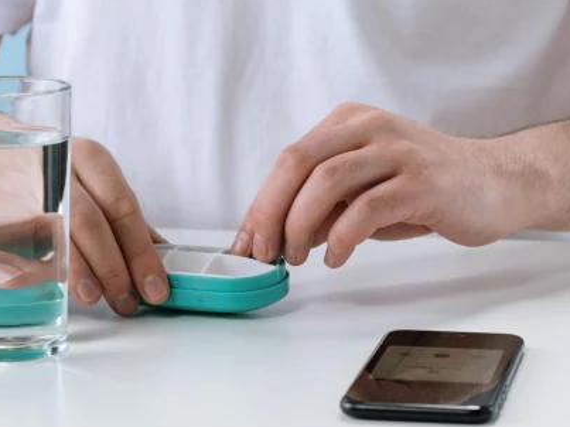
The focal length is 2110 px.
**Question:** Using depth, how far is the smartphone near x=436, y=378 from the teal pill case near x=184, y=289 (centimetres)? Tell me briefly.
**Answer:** Straight line: 18.8 cm.

